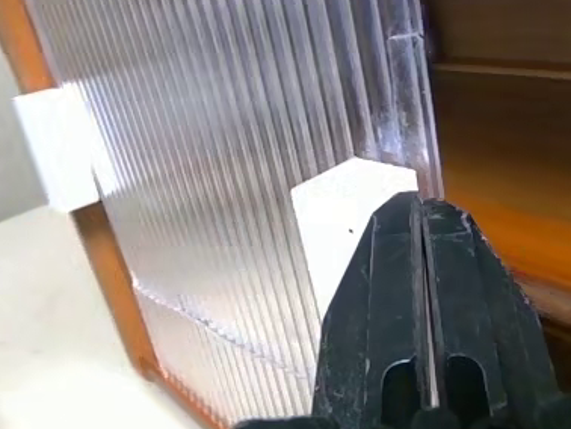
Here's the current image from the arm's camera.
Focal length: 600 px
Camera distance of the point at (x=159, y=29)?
I'd estimate 18.9 cm.

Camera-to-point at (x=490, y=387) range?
About 6.7 cm from the camera.

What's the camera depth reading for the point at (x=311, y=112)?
The depth is 14.4 cm.

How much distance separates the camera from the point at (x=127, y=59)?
That's 21.2 cm.

